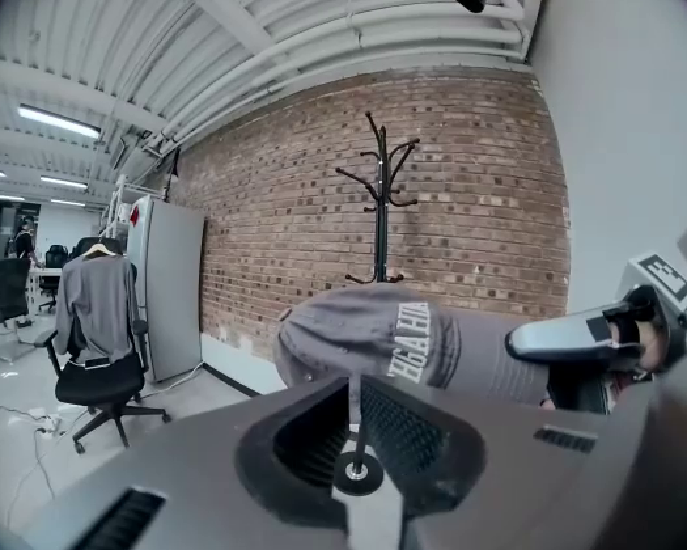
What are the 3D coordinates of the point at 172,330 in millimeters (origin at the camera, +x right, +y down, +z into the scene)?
(-1538, 488, 1434)

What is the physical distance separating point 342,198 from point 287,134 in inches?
32.34

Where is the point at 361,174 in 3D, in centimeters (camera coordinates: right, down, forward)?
(10.9, -62.2, 115.0)

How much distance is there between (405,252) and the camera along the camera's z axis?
41.30 inches

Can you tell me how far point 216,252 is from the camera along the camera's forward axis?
1672 millimetres

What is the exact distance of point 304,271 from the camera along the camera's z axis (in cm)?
129.4

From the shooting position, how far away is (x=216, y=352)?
1.648 meters

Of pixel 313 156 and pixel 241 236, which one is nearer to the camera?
pixel 313 156

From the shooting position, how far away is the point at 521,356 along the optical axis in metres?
0.110

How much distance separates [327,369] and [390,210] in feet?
3.495

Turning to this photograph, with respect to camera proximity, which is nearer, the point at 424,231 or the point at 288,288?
the point at 424,231

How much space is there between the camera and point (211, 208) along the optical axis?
1.734 meters

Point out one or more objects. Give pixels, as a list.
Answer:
- cap [380, 338]

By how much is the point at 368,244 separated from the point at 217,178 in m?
1.727

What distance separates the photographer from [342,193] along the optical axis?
1.198 meters

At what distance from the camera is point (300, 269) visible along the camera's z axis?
130.6cm

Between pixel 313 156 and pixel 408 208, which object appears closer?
pixel 408 208

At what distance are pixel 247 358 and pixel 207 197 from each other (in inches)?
64.90
